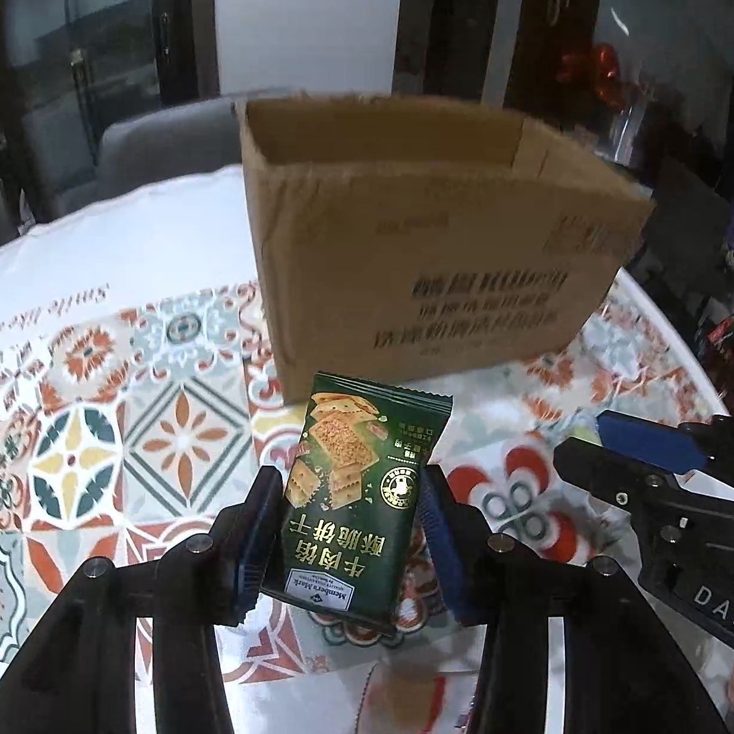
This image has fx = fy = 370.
How far is it from the dark green packet seen at (338,559) over to the cardboard box seen at (424,237) in inches? Reply in plain English.
My estimate is 4.8 inches.

Please work out how wide the dark green packet is. Use inches. Reply in plain English.
Looks like 1.6 inches.

Which is at less depth: the cardboard box or the dark green packet? Reply in plain English.
The dark green packet, I think.

